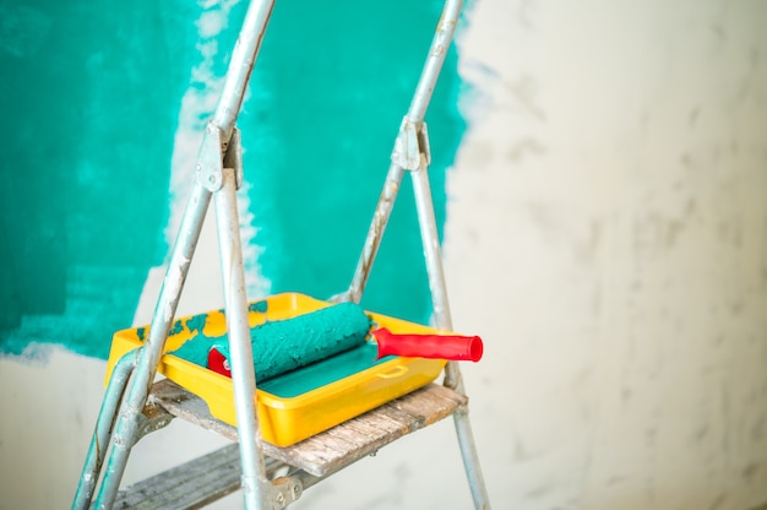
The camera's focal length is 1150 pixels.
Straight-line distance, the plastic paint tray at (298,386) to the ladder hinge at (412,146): 1.1 ft.
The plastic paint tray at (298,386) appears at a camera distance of 4.2 ft.
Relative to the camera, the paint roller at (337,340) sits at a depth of 4.5 ft.
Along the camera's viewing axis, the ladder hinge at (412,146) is 4.6 ft out.
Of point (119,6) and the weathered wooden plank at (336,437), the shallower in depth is the weathered wooden plank at (336,437).
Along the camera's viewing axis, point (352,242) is 5.9 ft out.
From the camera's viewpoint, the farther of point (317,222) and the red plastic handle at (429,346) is point (317,222).
